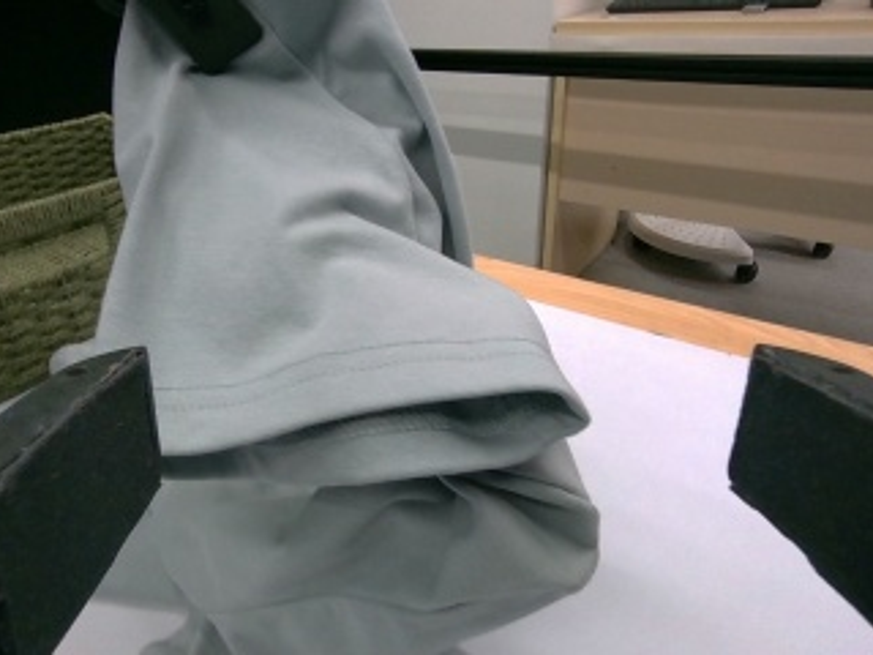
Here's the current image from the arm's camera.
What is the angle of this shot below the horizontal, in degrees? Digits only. 30
